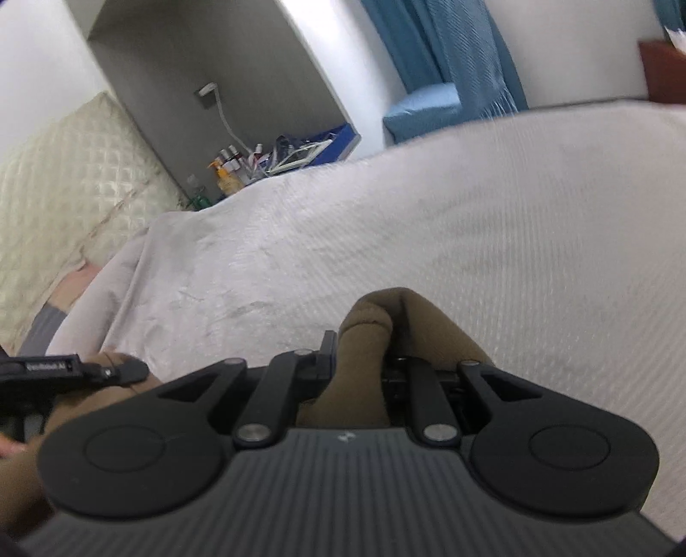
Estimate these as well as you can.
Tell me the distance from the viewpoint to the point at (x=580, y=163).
206 mm
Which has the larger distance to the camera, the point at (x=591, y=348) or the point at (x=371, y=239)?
The point at (x=371, y=239)
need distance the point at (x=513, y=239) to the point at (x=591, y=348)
95 mm
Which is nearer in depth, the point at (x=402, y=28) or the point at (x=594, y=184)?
The point at (x=594, y=184)
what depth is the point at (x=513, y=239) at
191 mm
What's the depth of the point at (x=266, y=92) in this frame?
1071 mm
